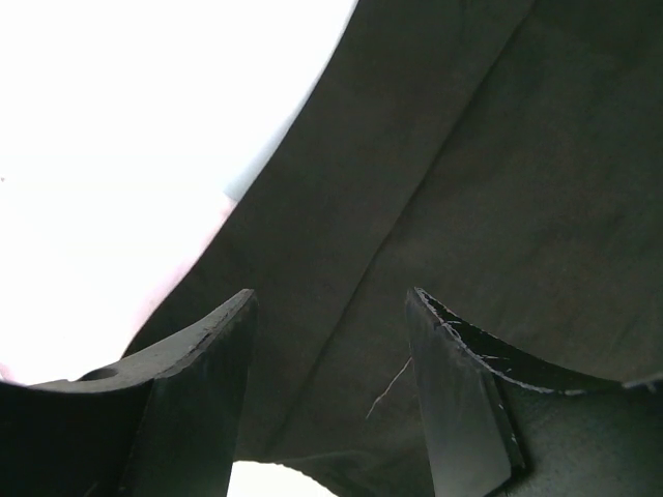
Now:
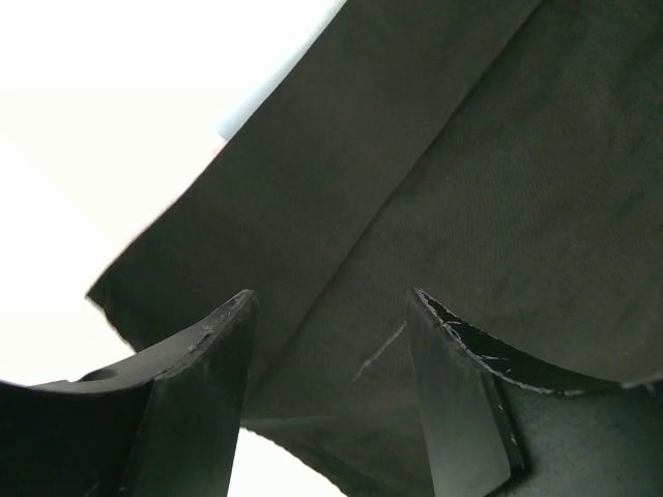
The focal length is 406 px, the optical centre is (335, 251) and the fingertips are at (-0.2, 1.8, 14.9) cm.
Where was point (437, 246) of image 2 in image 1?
[432, 284]
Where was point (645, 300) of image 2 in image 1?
[645, 314]
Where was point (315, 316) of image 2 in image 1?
[326, 360]
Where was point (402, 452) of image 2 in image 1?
[421, 478]
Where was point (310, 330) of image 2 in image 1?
[322, 374]
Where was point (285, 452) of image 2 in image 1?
[313, 482]
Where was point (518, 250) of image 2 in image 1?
[510, 279]
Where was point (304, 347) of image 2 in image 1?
[318, 388]
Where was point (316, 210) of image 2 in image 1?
[316, 263]
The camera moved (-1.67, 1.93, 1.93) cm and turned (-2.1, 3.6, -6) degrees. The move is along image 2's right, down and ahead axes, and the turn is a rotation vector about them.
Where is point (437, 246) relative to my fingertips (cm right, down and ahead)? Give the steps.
In image 1: (432, 284)
Lens distortion: small
Corrected for the turn = (432, 284) rotated by (2.1, -3.6, 6) degrees = (402, 277)
Parallax in x = 402 - 437 = -35 px
Pixels from centre = 402 - 335 = 67 px
Depth = (focal length × move right - pixels from centre × move ahead) / parallax = (406 × (-1.67) - 67 × 1.93) / (-35) = (-678.02 - 129.31) / (-35) = -807.33 / (-35) = 23.1 cm
Right of the camera = (x - centre x) × depth / focal length = (437 - 335) × 23.1 / 406 = 5.8 cm
Down from the camera = (y - centre y) × depth / focal length = (246 - 251) × 23.1 / 406 = -0.3 cm
From the fingertips = (right, down, depth) - fingertips = (5.8, -0.3, 23.1) - (-0.2, 1.8, 14.9) = (6.0, -2.1, 8.2) cm
Would the fingertips close on that exact spot? no
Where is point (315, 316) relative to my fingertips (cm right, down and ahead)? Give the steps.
In image 1: (326, 360)
Lens distortion: small
Corrected for the turn = (326, 360) rotated by (2.1, -3.6, 6) degrees = (290, 342)
Parallax in y = 342 - 316 = 26 px
Pixels from centre = 342 - 251 = 91 px
Depth = (focal length × move down - pixels from centre × move ahead) / parallax = (406 × 1.93 - 91 × 1.93) / 26 = (783.58 - 175.63) / 26 = 607.95 / 26 = 23.4 cm
Right of the camera = (x - centre x) × depth / focal length = (315 - 335) × 23.4 / 406 = -1.2 cm
Down from the camera = (y - centre y) × depth / focal length = (316 - 251) × 23.4 / 406 = 3.7 cm
From the fingertips = (right, down, depth) - fingertips = (-1.2, 3.7, 23.4) - (-0.2, 1.8, 14.9) = (-1.0, 1.9, 8.5) cm
Would the fingertips close on that exact spot? no
